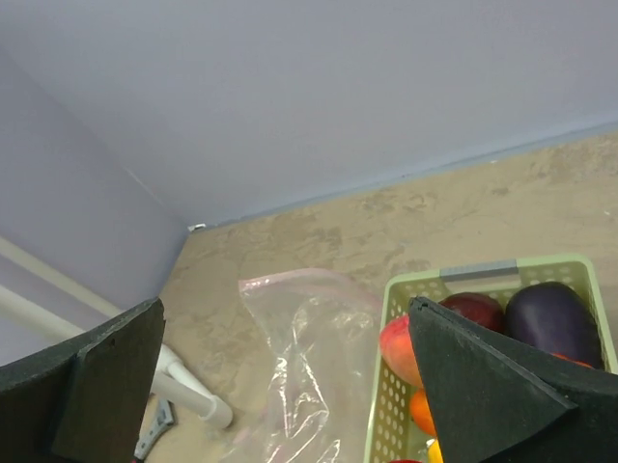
Q1. Say the pale green basket @ (x=497, y=279) is blown leftward. Does it drift toward the middle or the edge of the image?
A1. The middle.

Q2. Is a left pan the correct fix for the pale green basket @ (x=497, y=279) being off-centre?
A2. No.

